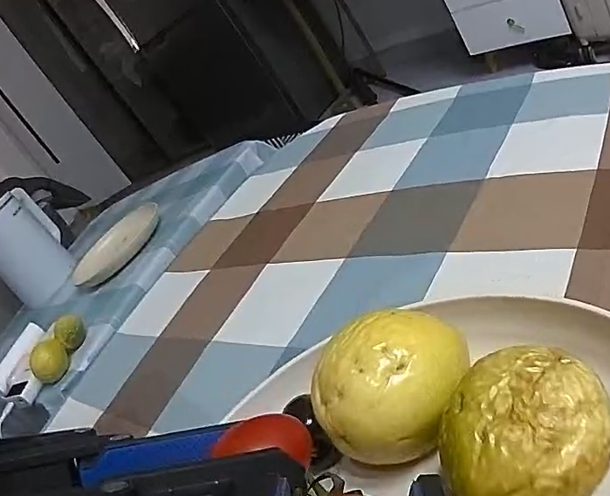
1. Give the 3D distance separating point <555, 411> and point <482, 11>. [centimeters]
170.2
2. Need depth of point <570, 116> from the camera. [centimeters]
30.4
3. Work out how far point <555, 411> is from the camera's viewpoint. [centimeters]
10.9
